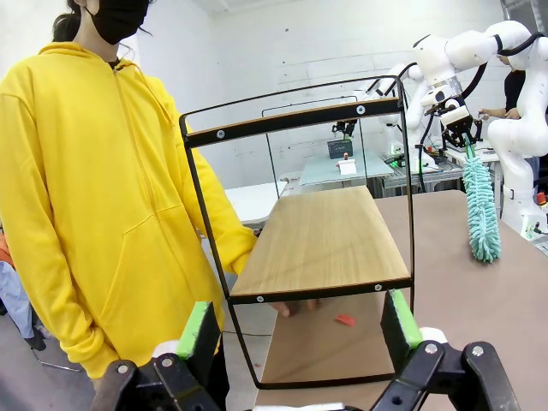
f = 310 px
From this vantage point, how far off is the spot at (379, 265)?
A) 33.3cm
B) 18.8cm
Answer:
A
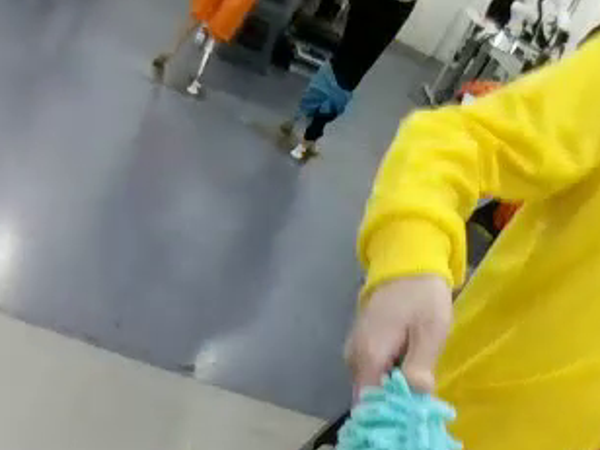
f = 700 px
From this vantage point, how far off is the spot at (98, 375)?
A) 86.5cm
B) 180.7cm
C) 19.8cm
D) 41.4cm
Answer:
B
